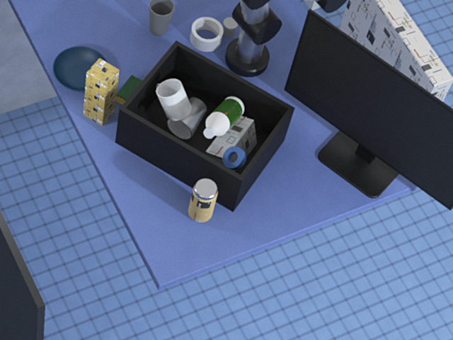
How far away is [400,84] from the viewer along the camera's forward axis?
3.40 metres

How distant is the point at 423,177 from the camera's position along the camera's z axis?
11.785ft

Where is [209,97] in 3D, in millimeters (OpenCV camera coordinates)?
(-49, -215, 3768)

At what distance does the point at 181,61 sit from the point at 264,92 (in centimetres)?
27.4

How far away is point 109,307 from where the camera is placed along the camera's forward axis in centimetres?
441.1

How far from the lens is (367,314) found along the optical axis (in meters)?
4.54

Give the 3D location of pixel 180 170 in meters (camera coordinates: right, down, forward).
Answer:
(-0.129, 0.001, 3.580)

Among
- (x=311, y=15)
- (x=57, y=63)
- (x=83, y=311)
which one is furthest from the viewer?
(x=83, y=311)

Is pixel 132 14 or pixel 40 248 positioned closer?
pixel 132 14

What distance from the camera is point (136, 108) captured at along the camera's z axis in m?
3.63

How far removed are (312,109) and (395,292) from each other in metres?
1.13

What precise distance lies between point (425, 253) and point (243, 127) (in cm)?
136.0

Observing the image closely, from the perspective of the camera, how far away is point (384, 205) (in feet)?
15.74

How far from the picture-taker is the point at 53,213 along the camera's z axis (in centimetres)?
457.8

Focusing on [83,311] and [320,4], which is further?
[83,311]

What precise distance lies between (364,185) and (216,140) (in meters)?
0.46

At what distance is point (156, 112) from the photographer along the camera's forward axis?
12.255ft
